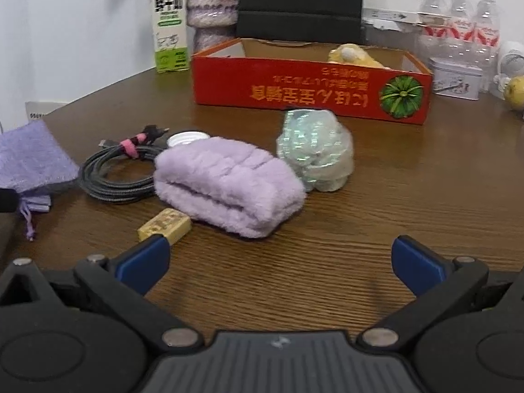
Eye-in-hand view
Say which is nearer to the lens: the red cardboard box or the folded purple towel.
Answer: folded purple towel
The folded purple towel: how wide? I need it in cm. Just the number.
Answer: 6.2
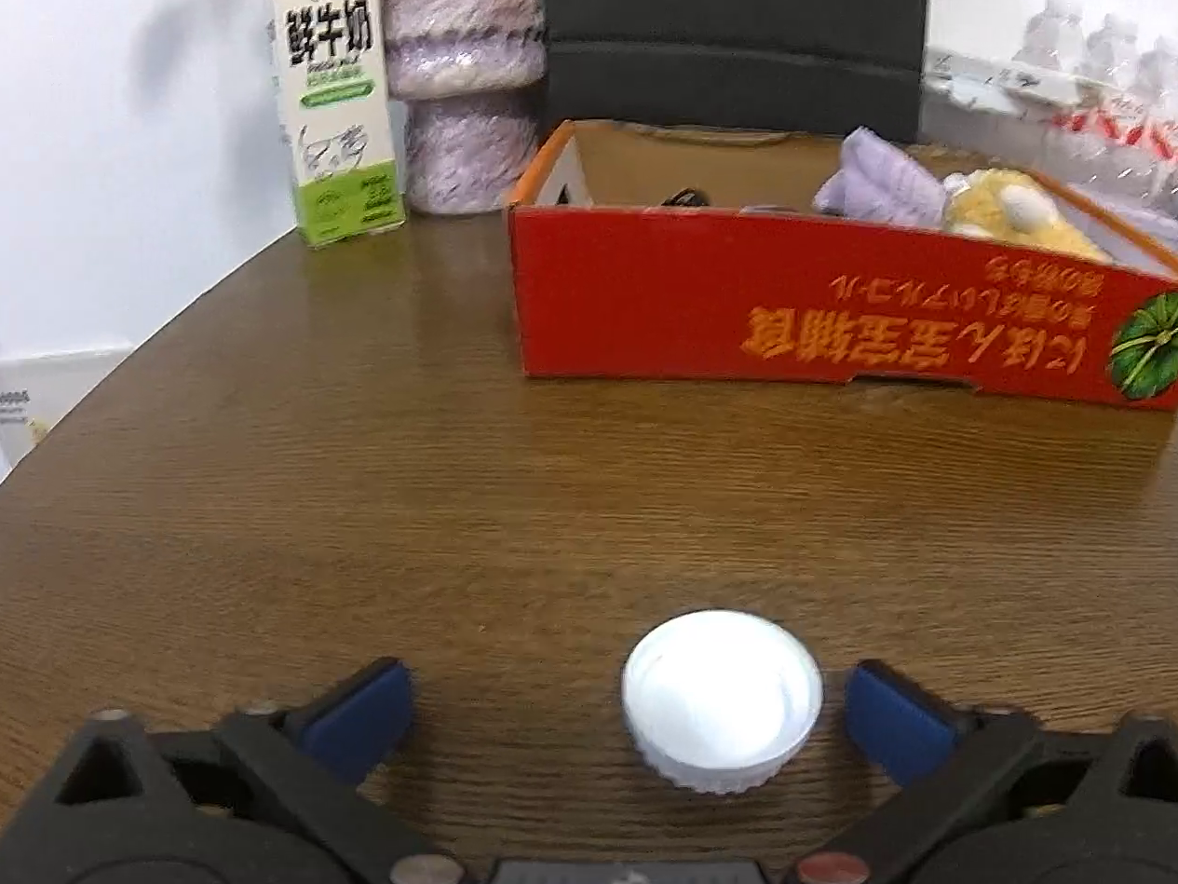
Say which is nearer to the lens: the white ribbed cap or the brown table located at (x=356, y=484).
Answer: white ribbed cap
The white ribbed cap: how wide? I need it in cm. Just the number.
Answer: 4.2
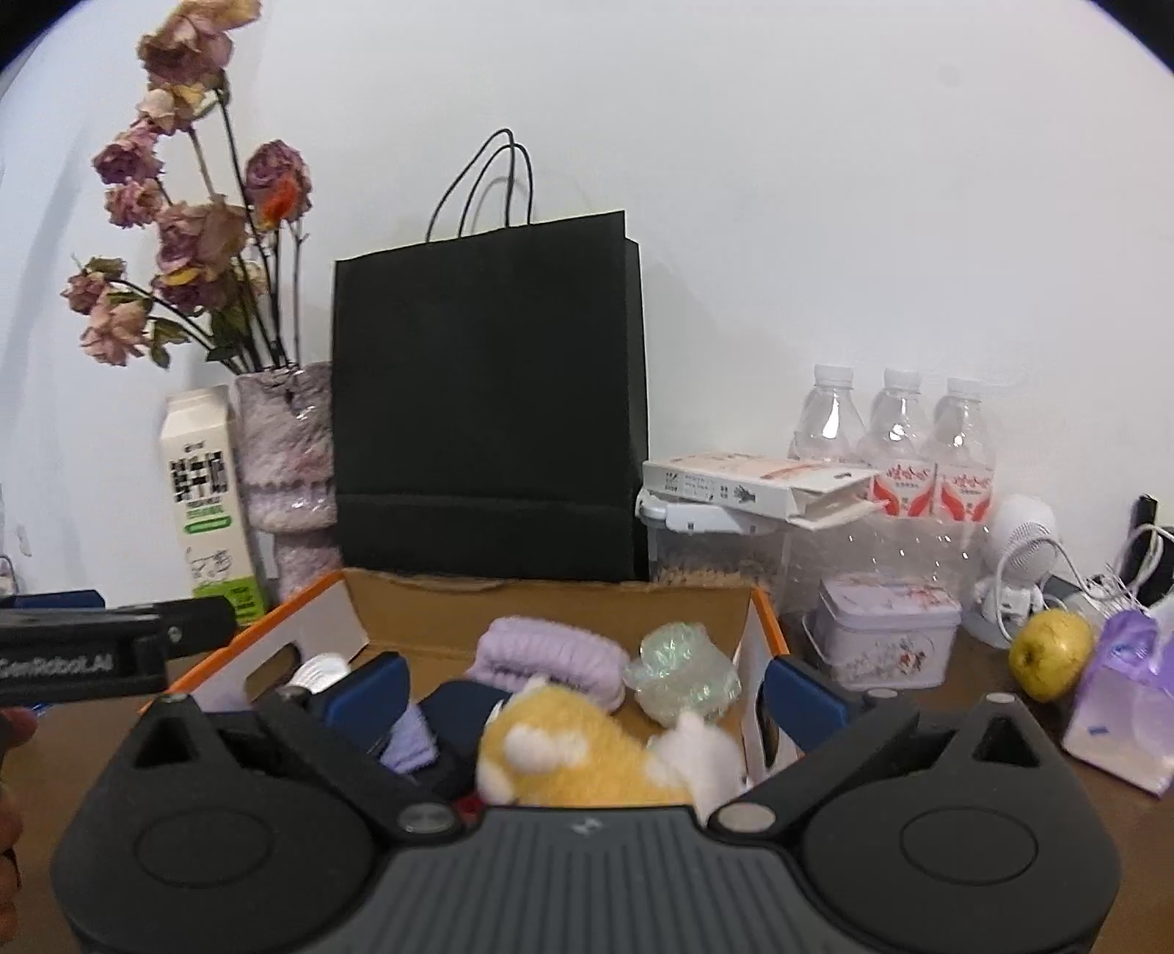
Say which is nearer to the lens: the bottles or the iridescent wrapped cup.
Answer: iridescent wrapped cup
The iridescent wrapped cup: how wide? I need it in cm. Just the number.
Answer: 6.0
